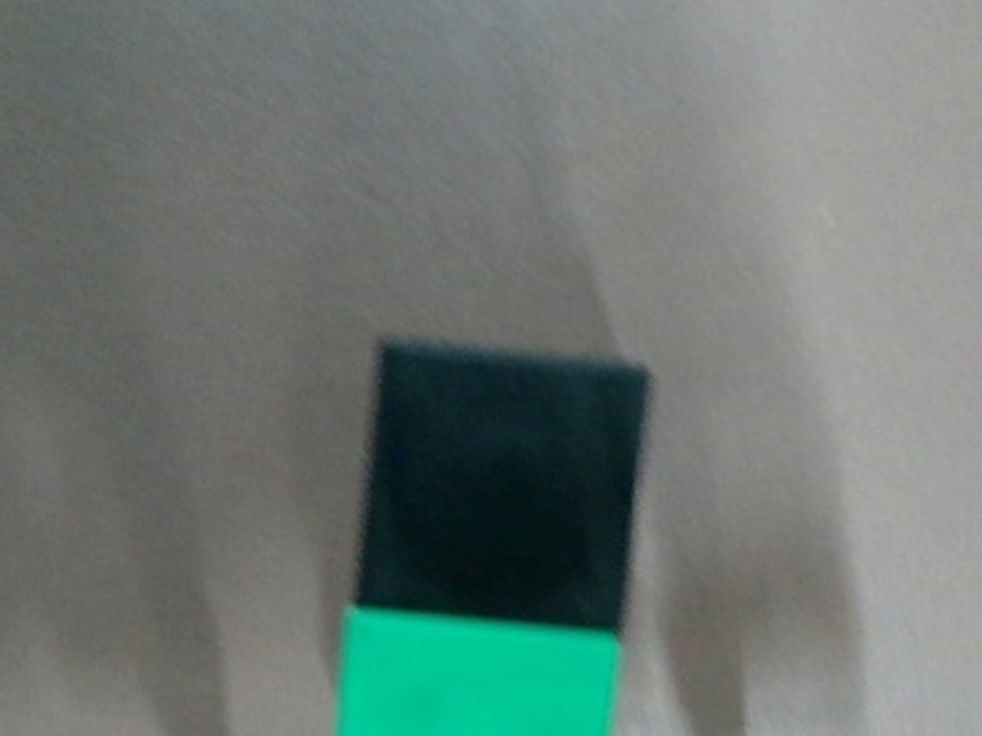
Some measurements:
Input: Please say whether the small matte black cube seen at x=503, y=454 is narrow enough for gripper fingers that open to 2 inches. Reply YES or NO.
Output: YES
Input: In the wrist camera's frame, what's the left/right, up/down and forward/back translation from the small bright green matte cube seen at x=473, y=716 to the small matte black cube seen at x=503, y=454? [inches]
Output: Right: 0.1 inches, up: 1.2 inches, forward: 0.1 inches
